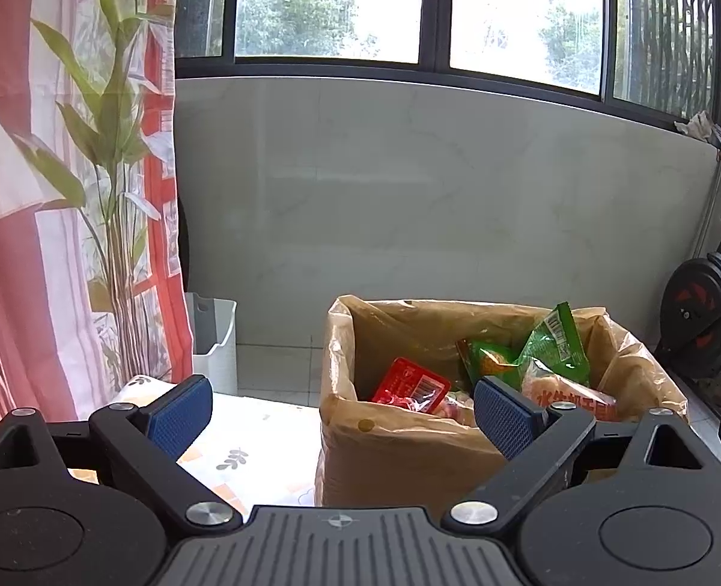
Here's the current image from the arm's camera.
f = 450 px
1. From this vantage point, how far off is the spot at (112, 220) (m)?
0.584 metres
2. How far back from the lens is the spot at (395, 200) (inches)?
58.6 inches
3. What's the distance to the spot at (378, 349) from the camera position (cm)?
46.3 centimetres
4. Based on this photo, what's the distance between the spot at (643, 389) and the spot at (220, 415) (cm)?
52.0 centimetres
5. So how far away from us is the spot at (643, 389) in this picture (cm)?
34.7 centimetres
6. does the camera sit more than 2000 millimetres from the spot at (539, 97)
No
